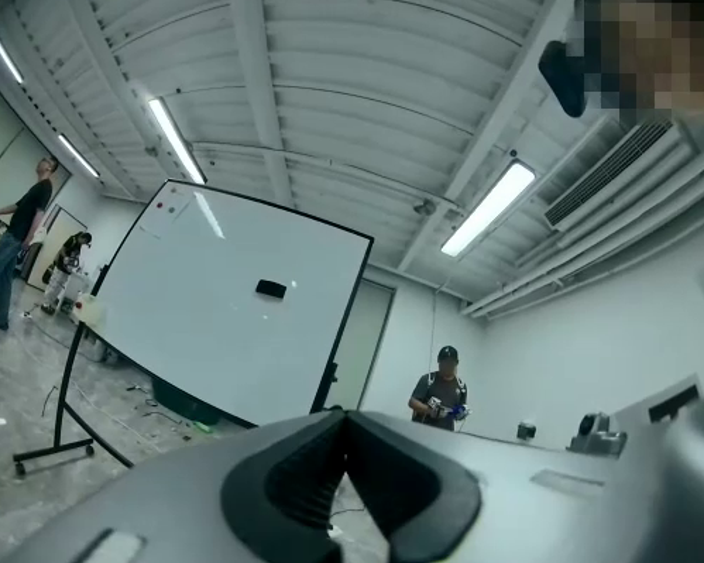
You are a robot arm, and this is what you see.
Comparing how far point (414, 318) and the eraser at (270, 288) are from the camera, the nearer is the eraser at (270, 288).
Between point (394, 306) and point (429, 209), the object deeper in the scene is point (394, 306).
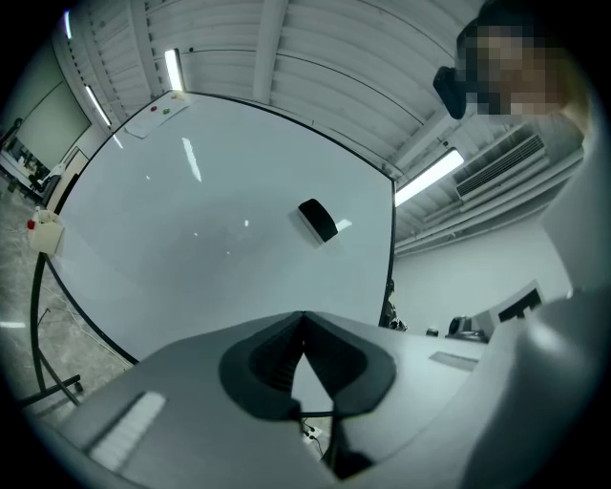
Comparing how far the light strip at (430, 177) and point (254, 307) are from the camera, the nearer is point (254, 307).
Between point (245, 197) and point (381, 221), the object deeper in the scene is point (381, 221).
